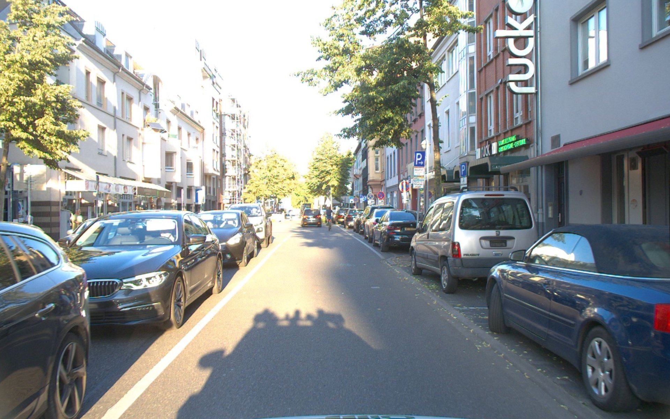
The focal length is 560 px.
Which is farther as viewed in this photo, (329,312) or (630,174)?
(630,174)

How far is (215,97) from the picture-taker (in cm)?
6779

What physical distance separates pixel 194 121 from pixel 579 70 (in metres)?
51.1

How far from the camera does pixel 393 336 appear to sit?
6.88 m

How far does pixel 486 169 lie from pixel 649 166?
28.9ft

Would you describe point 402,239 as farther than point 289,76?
Yes

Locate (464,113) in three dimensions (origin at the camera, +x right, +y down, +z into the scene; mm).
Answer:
(5454, -3874, 24694)

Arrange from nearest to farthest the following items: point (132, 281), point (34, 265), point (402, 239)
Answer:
1. point (34, 265)
2. point (132, 281)
3. point (402, 239)

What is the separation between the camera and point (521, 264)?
21.2 feet

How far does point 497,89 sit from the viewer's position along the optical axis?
21502 mm

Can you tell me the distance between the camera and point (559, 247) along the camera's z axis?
19.1 ft

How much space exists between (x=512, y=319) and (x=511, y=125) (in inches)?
571

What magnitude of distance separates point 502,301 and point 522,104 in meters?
13.5

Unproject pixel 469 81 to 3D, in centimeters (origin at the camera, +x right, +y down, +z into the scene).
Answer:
(553, -508, 2421)

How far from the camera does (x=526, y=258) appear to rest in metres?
6.21

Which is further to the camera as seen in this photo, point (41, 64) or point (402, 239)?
point (402, 239)

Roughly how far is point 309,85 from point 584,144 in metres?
7.59

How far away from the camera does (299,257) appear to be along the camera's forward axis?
695 inches

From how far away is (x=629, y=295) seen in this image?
419 centimetres

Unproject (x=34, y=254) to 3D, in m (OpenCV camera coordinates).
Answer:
(-2.12, 0.32, 3.91)

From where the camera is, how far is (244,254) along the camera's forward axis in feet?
47.2

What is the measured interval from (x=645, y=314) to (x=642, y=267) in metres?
0.50

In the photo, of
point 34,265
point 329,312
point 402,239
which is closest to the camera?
point 34,265
